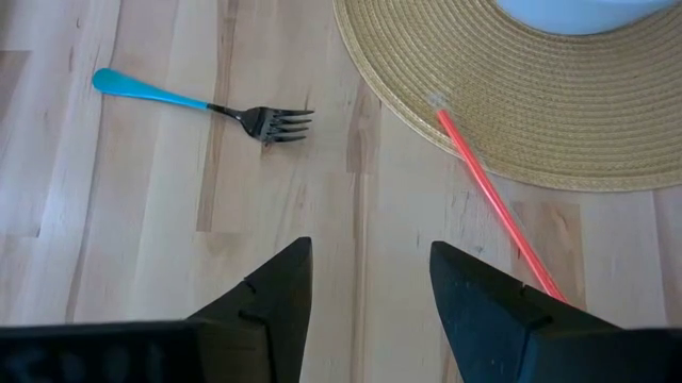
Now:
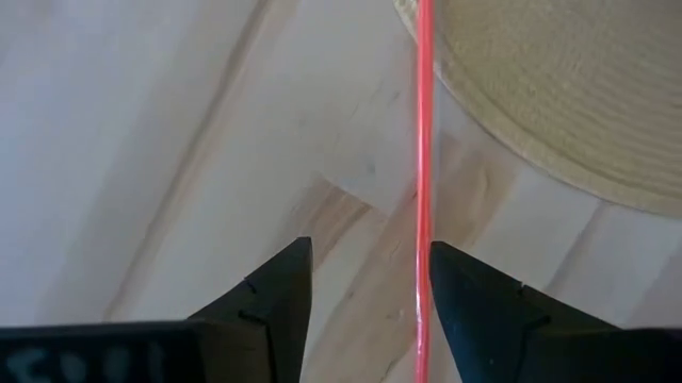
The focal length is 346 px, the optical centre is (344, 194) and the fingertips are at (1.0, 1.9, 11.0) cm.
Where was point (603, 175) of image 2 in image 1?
[639, 174]
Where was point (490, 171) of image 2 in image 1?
[560, 211]
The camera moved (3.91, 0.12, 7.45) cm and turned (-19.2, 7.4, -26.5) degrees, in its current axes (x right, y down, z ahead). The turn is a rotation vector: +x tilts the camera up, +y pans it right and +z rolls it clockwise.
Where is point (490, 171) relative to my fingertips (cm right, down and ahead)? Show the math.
Same point in image 1: (560, 211)
Lens distortion: small, but the point shifts too little to triangulate reliably
Depth ~ 16.7 cm
Right of the camera = (x - centre x) * depth / focal length = (490 - 344) * 16.7 / 346 = 7.0 cm
Down from the camera = (y - centre y) * depth / focal length = (171 - 194) * 16.7 / 346 = -1.1 cm
From the fingertips = (right, down, depth) - fingertips = (7.0, -1.1, 16.7) - (1.0, 1.9, 11.0) = (6.0, -3.0, 5.7) cm
Between the fingers? no
